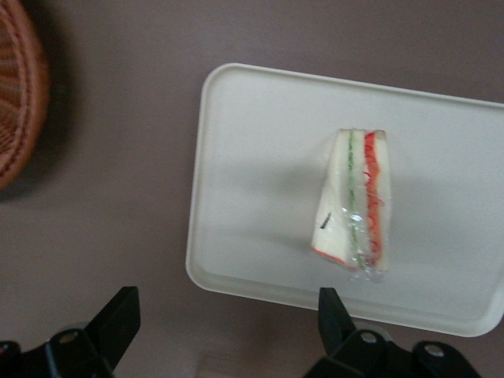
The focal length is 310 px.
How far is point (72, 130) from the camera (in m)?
0.350
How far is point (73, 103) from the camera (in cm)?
34.1
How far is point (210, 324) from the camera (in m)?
0.407
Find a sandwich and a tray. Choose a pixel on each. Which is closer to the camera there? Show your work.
Sandwich: at (354, 203), depth ≈ 28.9 cm
Tray: at (252, 189), depth ≈ 34.8 cm
Depths: 28.9 < 34.8
Closer to the camera: sandwich
